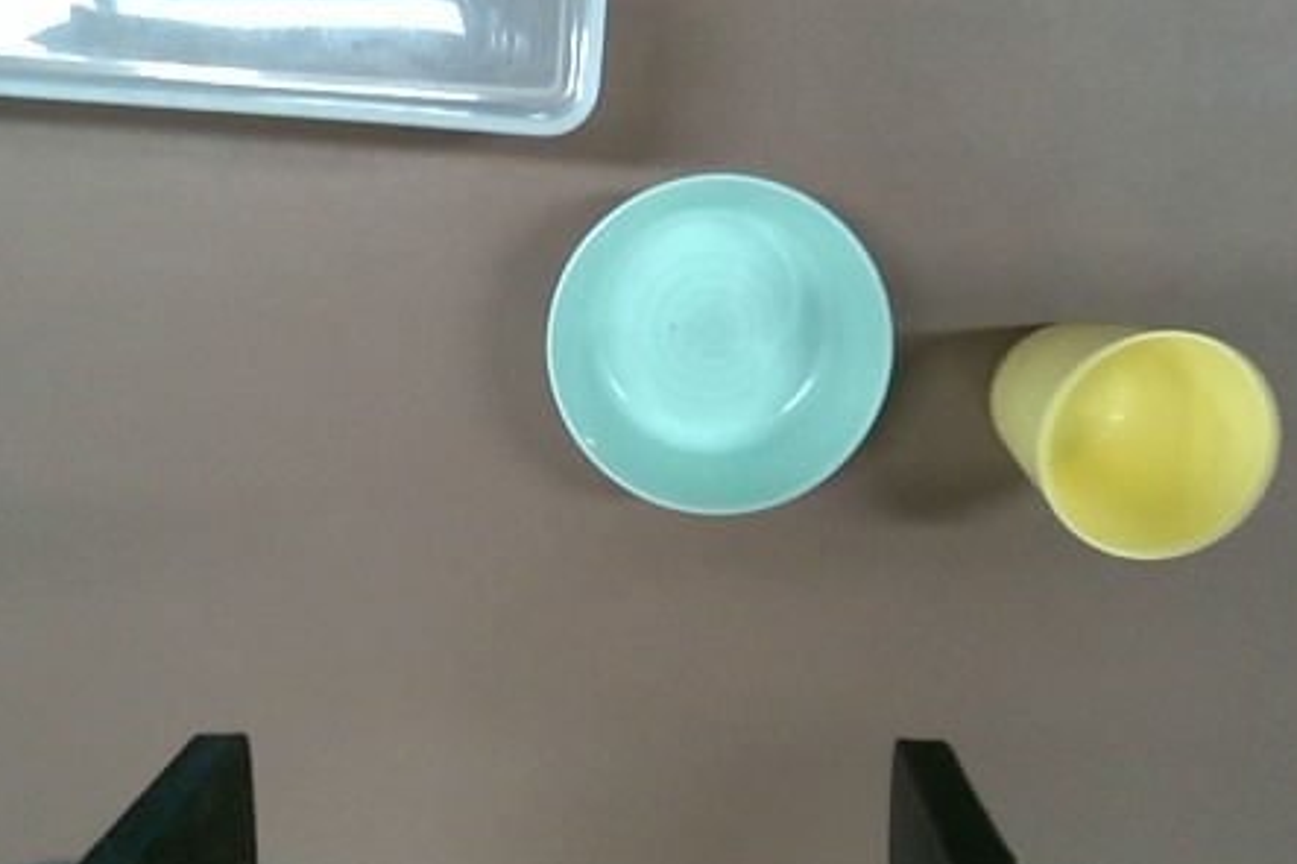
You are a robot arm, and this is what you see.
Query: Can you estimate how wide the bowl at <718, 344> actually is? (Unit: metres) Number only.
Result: 0.124
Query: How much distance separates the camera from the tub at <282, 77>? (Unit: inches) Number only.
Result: 16.4
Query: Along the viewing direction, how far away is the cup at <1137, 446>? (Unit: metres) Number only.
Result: 0.418
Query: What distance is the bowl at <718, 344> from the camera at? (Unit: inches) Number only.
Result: 17.2
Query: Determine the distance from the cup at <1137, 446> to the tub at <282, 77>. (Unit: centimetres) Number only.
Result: 34.3
